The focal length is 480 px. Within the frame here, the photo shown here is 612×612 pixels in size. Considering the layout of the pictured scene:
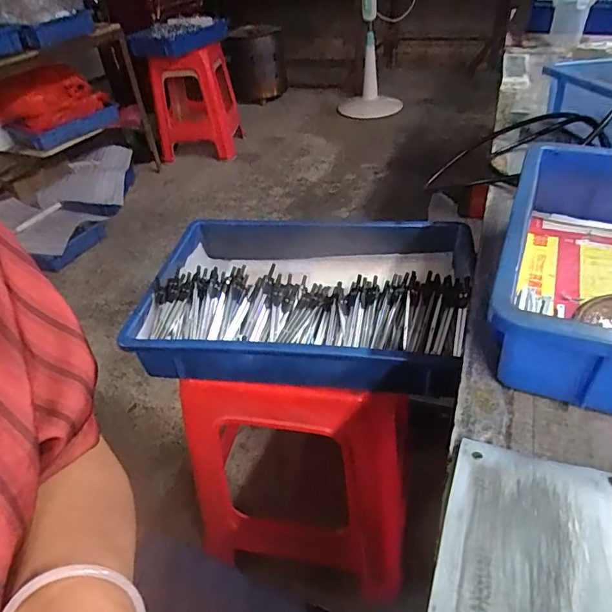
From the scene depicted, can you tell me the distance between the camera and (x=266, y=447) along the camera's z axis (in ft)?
3.311

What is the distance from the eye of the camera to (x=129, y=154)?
200.0cm

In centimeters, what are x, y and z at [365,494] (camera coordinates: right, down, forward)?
(8.1, 26.0, 65.8)

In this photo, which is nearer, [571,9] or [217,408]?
[217,408]

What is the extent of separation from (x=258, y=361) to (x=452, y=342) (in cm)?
22.5

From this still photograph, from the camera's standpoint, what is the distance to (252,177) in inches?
76.49

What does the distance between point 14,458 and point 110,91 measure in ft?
6.808

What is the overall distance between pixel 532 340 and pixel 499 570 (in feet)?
0.424

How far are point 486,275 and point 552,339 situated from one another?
0.163 m

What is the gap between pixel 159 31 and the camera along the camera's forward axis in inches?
72.99

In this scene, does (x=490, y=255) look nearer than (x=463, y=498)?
No

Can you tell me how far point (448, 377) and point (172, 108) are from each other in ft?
6.051

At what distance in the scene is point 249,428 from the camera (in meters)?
1.062

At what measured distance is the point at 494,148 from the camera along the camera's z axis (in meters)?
0.639

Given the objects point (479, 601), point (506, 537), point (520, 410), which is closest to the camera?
point (479, 601)

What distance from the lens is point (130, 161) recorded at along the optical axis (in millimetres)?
1991

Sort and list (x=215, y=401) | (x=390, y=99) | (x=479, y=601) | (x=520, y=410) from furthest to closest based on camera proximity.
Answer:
(x=390, y=99) > (x=215, y=401) > (x=520, y=410) > (x=479, y=601)

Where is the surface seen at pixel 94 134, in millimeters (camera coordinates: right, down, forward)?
(-854, -692, 1927)

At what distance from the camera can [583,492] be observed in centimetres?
27.5

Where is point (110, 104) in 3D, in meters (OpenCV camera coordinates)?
(-0.790, -0.814, 1.931)

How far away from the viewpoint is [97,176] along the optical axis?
72.70 inches

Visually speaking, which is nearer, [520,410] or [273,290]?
[520,410]

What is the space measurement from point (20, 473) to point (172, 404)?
0.945 meters
